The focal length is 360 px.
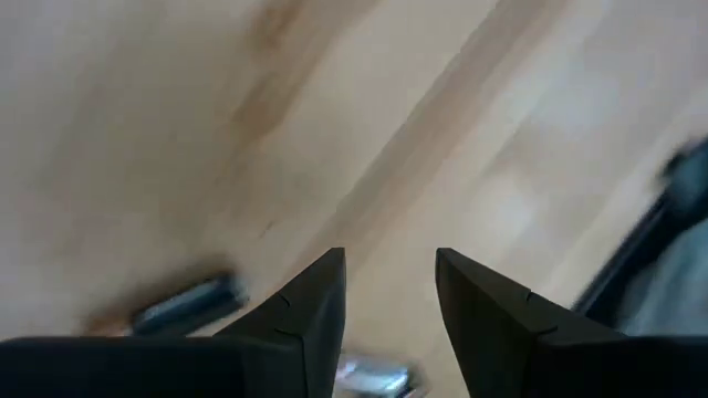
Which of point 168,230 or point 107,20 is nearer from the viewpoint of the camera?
point 107,20

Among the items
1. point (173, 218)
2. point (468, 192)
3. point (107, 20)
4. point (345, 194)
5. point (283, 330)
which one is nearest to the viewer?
point (283, 330)

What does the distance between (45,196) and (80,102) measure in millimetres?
26

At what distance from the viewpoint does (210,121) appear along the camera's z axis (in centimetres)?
10.2

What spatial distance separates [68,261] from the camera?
3.89 inches

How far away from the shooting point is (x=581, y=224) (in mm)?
204

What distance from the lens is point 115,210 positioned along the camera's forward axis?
0.326 ft

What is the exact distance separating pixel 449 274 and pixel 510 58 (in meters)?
0.10

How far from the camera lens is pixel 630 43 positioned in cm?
16.6

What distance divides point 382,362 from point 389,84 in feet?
0.42

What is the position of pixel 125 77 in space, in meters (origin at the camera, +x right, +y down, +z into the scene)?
(-0.059, -0.032, 0.090)

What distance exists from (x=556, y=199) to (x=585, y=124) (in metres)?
0.04

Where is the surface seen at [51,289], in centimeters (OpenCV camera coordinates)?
(-8.6, 2.4, 9.9)

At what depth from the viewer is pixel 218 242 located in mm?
116

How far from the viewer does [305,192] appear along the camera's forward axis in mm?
123

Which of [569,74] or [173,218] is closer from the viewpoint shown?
[173,218]

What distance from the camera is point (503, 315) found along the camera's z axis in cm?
6.5

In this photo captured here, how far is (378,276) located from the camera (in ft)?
0.50

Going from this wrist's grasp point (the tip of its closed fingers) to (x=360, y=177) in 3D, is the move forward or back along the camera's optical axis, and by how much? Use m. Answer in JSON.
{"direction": "forward", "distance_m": 0.020}

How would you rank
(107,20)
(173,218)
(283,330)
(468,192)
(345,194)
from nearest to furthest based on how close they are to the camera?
1. (283,330)
2. (107,20)
3. (173,218)
4. (345,194)
5. (468,192)

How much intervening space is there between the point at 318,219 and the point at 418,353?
100 millimetres

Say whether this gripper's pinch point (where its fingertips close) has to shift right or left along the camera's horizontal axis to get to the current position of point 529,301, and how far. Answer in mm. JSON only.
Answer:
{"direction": "right", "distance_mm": 24}

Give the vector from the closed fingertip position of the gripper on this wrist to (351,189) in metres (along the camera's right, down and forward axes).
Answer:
(-0.012, -0.024, 0.020)

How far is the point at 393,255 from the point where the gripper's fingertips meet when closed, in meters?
0.04

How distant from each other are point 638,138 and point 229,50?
21.7 centimetres

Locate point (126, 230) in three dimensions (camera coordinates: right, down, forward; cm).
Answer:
(-6.6, 0.8, 10.3)

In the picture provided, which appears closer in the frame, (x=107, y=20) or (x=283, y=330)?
(x=283, y=330)
